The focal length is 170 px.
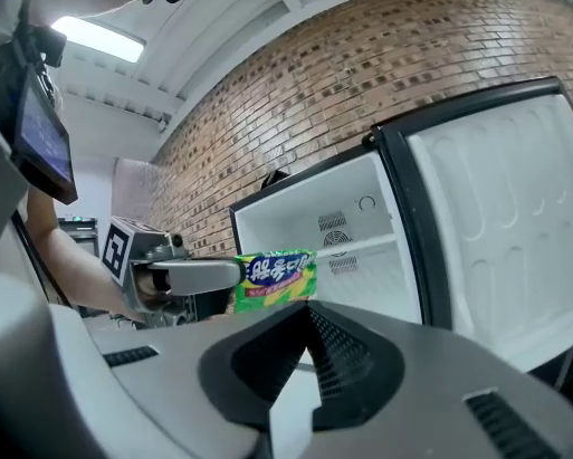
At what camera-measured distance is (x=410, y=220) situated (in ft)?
0.614

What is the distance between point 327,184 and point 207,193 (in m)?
0.995

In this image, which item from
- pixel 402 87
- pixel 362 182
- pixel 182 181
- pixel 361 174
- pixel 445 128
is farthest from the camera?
pixel 182 181

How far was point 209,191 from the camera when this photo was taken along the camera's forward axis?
109.0cm

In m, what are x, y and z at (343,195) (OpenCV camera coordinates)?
(0.159, -0.093, 0.447)

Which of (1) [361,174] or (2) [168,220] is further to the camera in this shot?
(2) [168,220]

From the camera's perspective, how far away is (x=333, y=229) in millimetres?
503

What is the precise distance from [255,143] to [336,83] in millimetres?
519

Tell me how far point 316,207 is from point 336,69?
2.335ft

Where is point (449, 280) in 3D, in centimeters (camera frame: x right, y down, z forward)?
(20.7, 7.2, 15.7)

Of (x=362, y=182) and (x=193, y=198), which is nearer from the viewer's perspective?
(x=362, y=182)

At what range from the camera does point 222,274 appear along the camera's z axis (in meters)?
0.167

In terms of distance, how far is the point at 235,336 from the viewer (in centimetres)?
6.5

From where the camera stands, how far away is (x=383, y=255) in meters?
0.426

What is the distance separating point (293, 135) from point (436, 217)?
0.727m

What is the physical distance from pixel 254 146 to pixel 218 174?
1.082ft

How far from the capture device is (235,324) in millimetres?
76

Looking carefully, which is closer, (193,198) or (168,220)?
(193,198)

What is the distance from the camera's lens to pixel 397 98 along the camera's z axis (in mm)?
470

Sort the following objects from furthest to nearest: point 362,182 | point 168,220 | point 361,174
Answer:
point 168,220 → point 362,182 → point 361,174

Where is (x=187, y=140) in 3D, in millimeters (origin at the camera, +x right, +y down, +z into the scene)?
(-906, -776, 1294)

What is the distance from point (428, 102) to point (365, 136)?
1.814 ft

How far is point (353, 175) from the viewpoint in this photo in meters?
0.325
